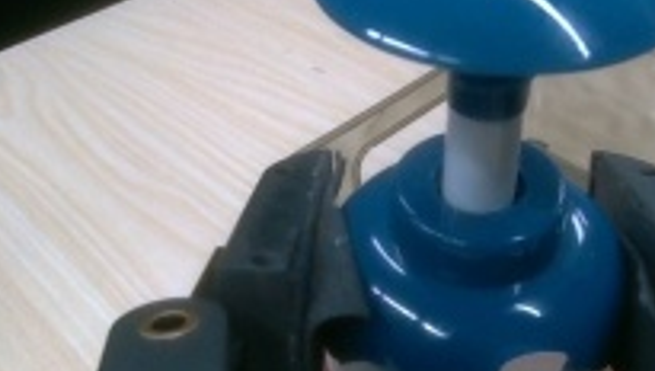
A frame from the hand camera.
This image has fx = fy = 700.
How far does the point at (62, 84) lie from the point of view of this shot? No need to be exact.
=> Around 0.45 meters
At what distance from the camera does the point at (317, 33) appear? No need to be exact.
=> Around 0.46 meters
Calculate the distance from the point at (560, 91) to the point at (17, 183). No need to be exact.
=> Around 0.28 meters
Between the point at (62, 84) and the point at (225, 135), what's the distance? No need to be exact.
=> Around 0.13 meters
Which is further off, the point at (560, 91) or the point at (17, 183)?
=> The point at (17, 183)
